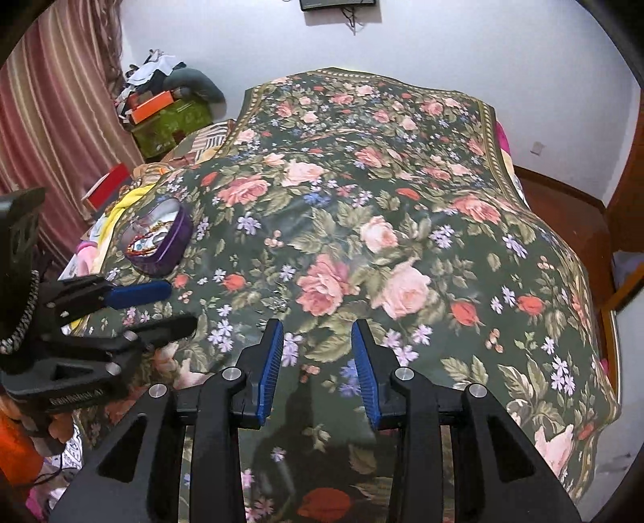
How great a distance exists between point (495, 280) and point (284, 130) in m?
0.56

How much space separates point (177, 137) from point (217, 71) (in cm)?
63.4

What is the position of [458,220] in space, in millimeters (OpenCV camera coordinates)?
(123, -39, 185)

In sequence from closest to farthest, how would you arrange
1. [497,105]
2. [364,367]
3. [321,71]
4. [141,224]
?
[364,367]
[141,224]
[321,71]
[497,105]

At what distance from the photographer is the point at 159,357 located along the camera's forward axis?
0.599 ft

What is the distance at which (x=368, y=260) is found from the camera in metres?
0.21

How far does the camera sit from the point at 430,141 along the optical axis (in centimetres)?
49.0

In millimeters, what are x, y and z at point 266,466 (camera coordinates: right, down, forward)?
(-29, 122, 113)

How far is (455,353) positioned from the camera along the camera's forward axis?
0.11 m

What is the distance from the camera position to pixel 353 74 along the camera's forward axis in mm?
609

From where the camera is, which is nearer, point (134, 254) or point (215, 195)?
point (134, 254)

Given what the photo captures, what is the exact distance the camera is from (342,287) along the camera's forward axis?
20.2 centimetres

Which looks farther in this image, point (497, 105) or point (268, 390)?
point (497, 105)

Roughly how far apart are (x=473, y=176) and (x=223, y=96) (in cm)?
167.8

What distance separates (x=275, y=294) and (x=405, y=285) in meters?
0.11

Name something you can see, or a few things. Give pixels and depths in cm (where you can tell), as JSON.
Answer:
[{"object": "heart-shaped tin", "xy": [159, 237], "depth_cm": 24.3}, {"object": "orange box", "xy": [153, 105], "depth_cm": 102.3}, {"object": "green box", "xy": [173, 124], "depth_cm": 119.3}, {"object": "bed", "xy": [402, 209], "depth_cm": 22.1}, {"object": "dark green floral bedspread", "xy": [362, 209], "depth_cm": 22.4}, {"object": "wall screen", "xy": [338, 3]}]

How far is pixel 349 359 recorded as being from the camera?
14.6 centimetres

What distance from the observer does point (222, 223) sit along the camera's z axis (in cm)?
25.4
